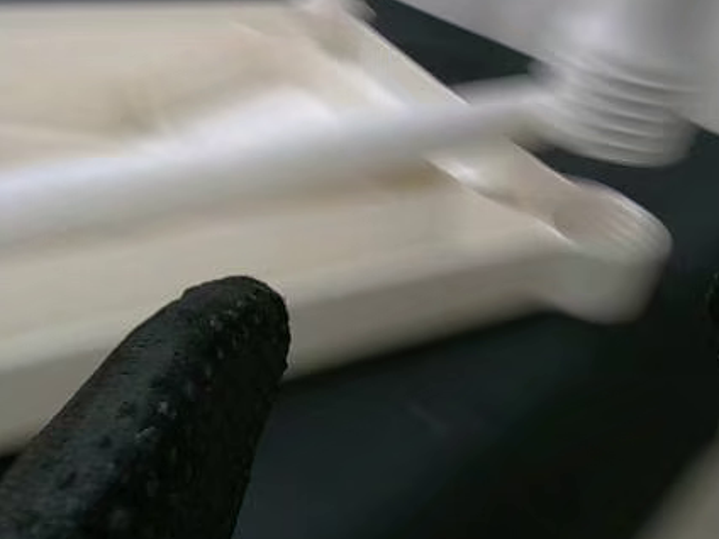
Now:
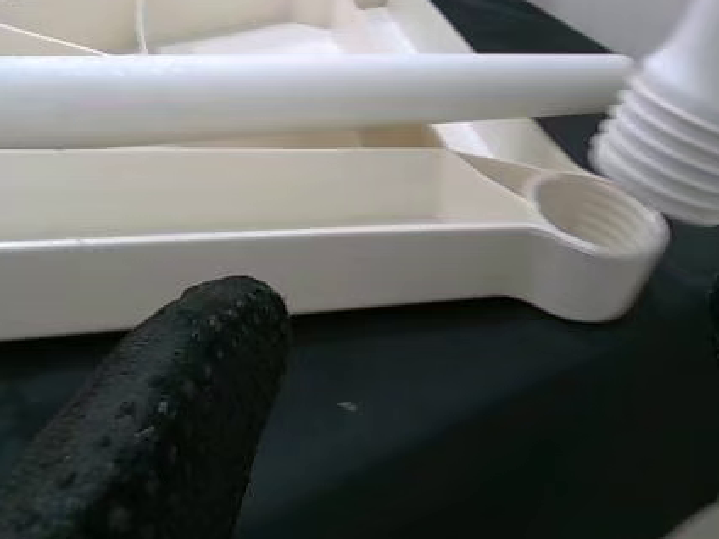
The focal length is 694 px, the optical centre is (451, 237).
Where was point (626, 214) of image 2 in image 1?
moved
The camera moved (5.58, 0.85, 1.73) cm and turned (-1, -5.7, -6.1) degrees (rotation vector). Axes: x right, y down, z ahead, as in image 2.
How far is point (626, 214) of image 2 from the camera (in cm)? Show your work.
Match in image 1: it moved, so can't triangulate
Depth by eye ≈ 21.4 cm
